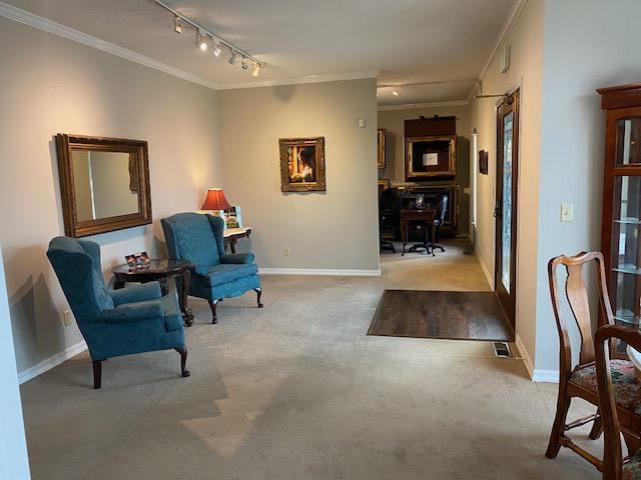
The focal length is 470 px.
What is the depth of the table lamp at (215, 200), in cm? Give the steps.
Edges: (201, 206), (230, 206)
True size ≈ 36.2 cm
Size in the image = 230 - 201 = 29 px
Distance from the camera = focal length · true size / size in the image = 470 · 36.2 / 29 = 586.7 cm
